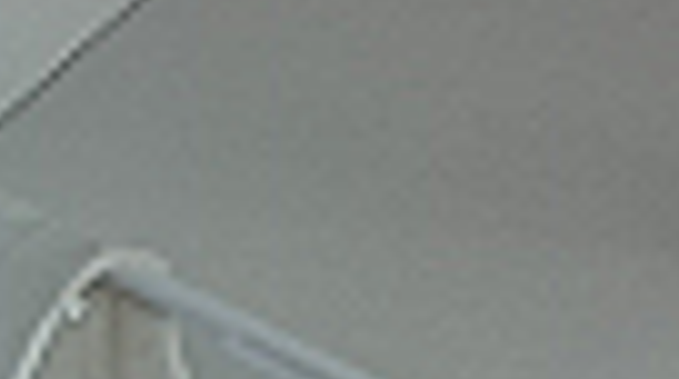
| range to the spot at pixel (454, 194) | 0.31 m |
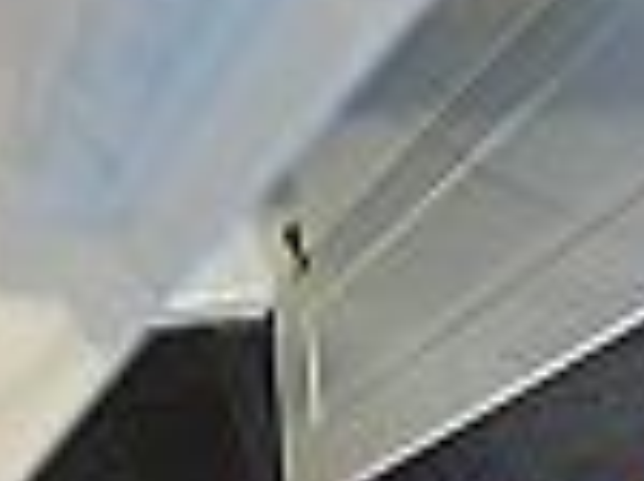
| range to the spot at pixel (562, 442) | 1.56 m |
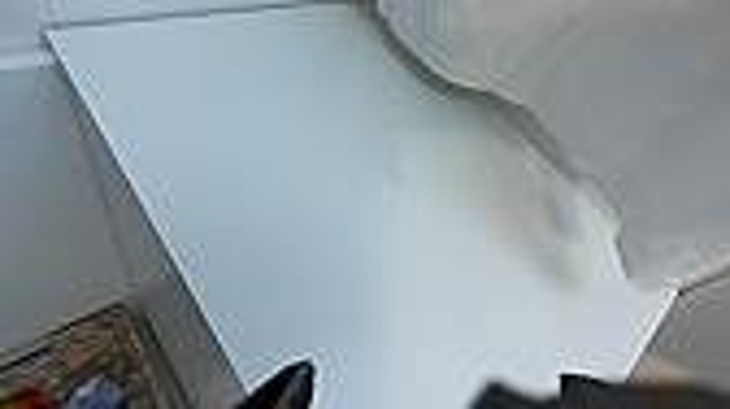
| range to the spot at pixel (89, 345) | 0.71 m |
